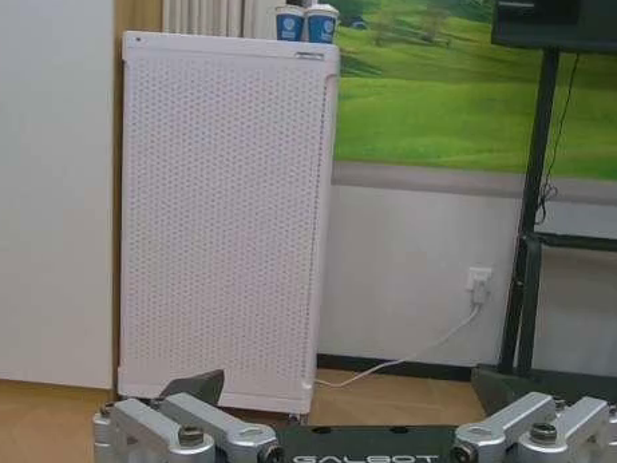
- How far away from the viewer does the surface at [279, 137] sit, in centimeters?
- Roughly 137.3 centimeters.
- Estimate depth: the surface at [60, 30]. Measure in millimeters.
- Roughly 1377 millimeters.
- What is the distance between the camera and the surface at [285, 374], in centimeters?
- Roughly 145.5 centimeters.
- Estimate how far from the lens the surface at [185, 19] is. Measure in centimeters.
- Roughly 169.5 centimeters.
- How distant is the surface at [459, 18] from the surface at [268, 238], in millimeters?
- Roughly 1010 millimeters.
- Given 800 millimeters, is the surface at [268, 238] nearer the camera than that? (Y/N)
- N.
